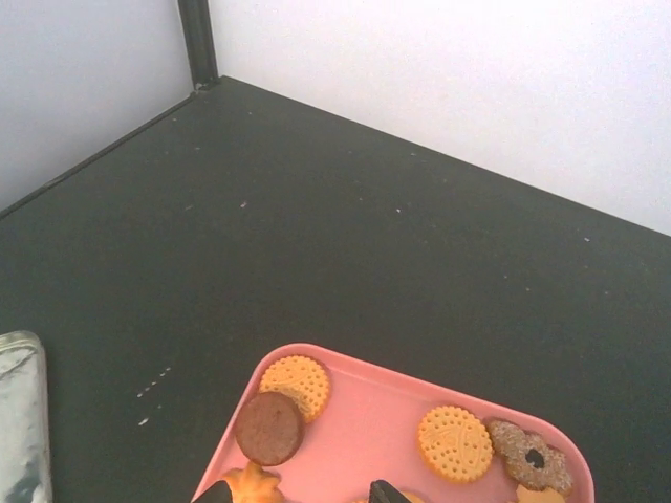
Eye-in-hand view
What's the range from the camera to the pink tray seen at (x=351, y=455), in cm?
It's about 29 centimeters away.
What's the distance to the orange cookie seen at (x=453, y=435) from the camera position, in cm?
Maybe 29 centimeters.
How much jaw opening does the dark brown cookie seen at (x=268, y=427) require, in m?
Close to 0.04 meters.
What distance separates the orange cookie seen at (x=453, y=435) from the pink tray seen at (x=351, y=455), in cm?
I get 7 centimeters.
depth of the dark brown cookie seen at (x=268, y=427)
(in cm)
Somewhere near 28 centimeters.
